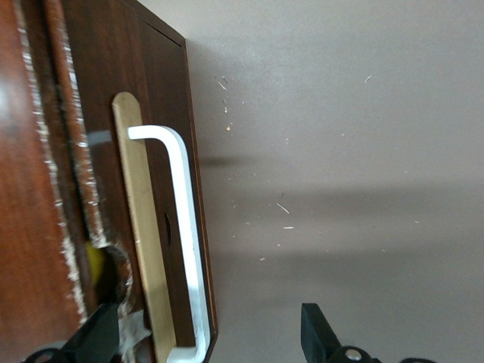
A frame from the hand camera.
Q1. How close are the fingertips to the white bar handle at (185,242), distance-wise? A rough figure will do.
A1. 0.05 m.

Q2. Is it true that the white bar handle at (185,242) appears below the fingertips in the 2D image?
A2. No.

